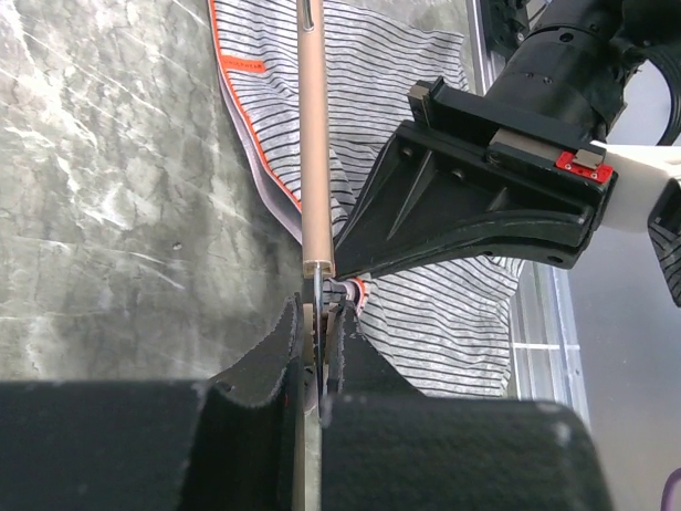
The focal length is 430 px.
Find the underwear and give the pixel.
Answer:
(435, 311)

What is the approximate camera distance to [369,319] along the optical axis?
280mm

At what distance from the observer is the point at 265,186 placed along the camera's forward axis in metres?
0.262

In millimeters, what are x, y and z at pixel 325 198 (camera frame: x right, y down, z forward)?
(-5, -20, 151)

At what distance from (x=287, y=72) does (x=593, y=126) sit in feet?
0.630

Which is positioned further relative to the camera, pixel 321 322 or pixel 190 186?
pixel 190 186

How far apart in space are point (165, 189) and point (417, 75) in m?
0.239

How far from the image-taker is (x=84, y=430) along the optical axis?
0.032 m

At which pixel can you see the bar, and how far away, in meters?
[311, 123], 0.157 meters

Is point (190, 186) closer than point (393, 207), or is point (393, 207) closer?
point (393, 207)

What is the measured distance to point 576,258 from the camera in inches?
7.82

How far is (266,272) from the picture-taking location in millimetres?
255

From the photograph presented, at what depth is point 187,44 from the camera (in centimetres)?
26.7

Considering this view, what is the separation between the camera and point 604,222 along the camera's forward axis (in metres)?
0.202

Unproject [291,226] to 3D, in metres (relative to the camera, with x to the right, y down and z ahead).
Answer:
(-0.030, -0.018, 0.263)

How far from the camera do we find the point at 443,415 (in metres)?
0.033

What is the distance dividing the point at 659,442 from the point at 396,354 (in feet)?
1.084

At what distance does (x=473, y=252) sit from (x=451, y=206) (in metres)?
0.028

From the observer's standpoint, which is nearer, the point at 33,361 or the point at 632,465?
the point at 33,361
